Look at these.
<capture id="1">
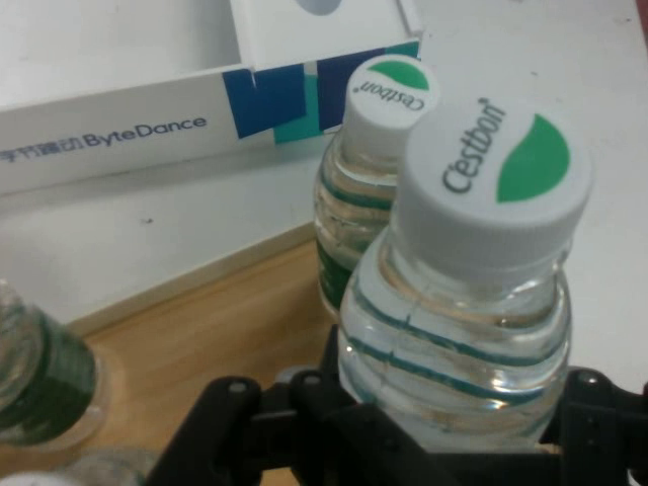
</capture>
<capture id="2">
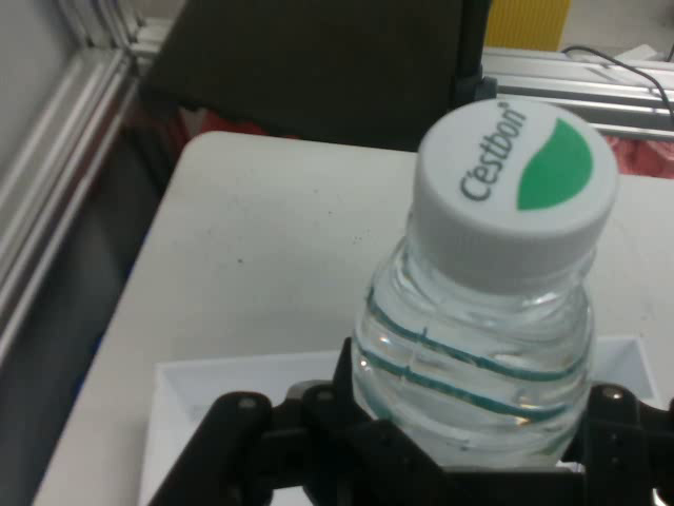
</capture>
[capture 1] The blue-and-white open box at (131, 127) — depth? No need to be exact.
373 mm
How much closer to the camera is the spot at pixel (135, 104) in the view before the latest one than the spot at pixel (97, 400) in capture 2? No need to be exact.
127 mm
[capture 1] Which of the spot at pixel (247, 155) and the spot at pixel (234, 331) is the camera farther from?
the spot at pixel (247, 155)
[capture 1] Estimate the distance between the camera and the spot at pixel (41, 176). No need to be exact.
399 mm
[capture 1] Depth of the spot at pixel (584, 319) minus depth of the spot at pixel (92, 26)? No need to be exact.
-105 mm
